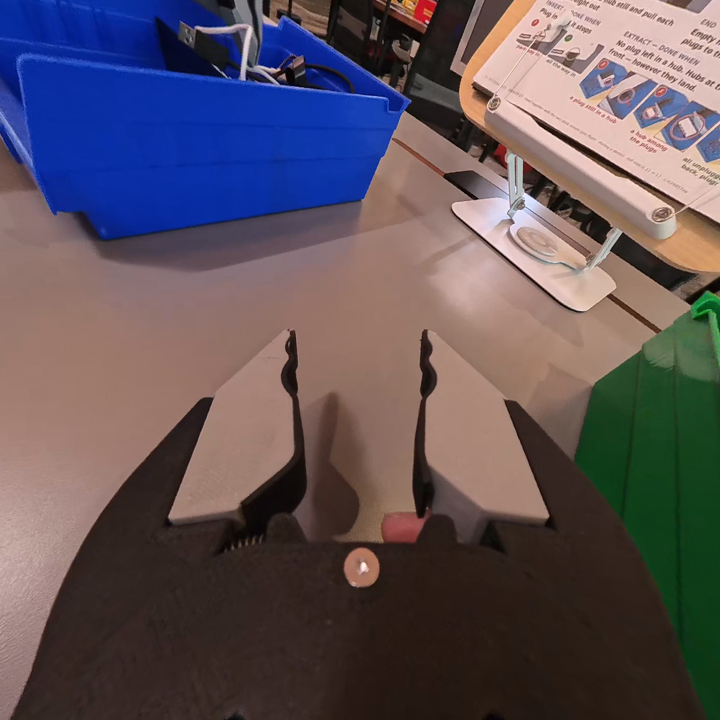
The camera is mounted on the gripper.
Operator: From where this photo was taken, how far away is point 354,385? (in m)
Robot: 0.207
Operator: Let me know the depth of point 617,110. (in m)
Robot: 0.268
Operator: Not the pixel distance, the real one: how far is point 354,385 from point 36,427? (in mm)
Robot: 162
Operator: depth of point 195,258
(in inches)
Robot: 9.1
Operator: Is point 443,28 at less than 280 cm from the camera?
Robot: Yes
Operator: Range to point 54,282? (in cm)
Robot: 18.6
